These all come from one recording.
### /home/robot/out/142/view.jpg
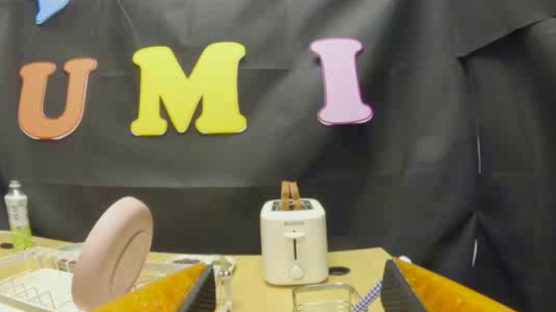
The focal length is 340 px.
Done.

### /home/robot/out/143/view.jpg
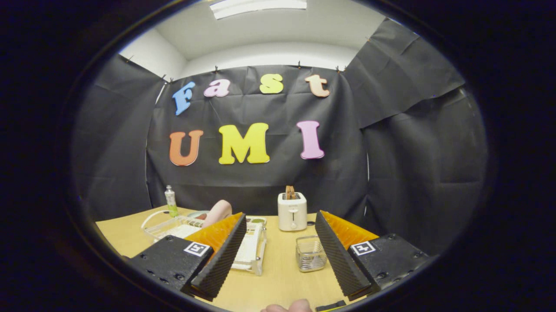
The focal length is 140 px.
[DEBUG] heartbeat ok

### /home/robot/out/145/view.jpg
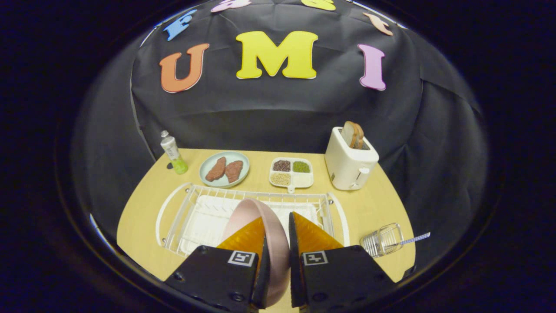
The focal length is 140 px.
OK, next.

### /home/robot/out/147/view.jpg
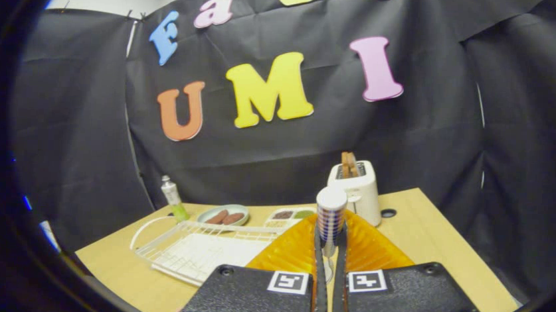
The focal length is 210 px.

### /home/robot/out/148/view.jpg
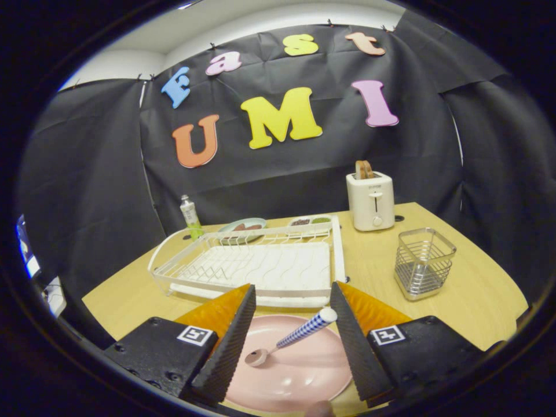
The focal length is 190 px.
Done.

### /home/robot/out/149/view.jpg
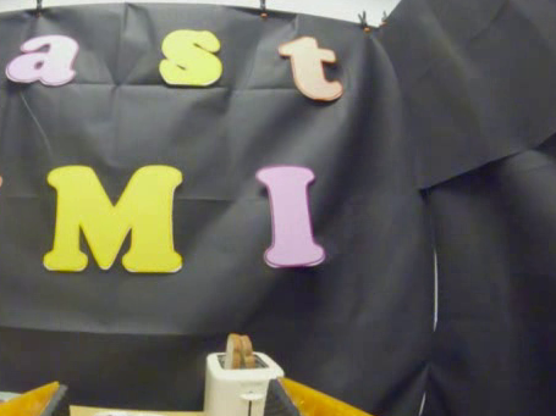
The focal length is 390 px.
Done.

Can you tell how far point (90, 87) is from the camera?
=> 96.7 centimetres
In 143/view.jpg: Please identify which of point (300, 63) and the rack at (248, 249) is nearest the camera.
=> The rack at (248, 249)
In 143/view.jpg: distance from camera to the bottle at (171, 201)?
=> 53.0 centimetres
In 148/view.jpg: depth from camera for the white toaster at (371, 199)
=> 45.1 centimetres
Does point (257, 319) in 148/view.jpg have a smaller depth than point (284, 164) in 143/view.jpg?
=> Yes
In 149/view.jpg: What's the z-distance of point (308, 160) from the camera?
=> 109.2 centimetres
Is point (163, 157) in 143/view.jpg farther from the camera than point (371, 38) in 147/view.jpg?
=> Yes
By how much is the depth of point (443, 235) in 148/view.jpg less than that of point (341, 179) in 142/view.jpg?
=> 60.4 centimetres
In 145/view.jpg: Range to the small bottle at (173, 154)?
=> 40.8 centimetres
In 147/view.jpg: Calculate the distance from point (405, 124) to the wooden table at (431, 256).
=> 59.8 centimetres
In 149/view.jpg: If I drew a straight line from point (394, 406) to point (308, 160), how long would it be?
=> 83.5 centimetres
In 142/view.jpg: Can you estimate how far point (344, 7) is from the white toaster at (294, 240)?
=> 84.9 centimetres
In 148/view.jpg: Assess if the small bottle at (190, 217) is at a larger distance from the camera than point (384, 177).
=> Yes
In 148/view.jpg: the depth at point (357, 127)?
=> 69.1 centimetres
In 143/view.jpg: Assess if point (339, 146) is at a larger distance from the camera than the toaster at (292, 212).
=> Yes
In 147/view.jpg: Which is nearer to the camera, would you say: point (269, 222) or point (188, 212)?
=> Point (269, 222)
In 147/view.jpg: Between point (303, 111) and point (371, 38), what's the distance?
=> 44.8 centimetres
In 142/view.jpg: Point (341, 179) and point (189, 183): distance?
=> 42.5 centimetres
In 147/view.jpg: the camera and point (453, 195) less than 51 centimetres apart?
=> No
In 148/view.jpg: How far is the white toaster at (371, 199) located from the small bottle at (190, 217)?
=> 61.5 centimetres
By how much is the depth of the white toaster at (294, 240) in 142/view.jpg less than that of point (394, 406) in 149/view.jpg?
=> 38.4 centimetres
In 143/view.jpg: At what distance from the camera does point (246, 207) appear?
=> 82.8 centimetres
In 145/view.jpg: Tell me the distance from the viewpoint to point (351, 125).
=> 41.1 centimetres
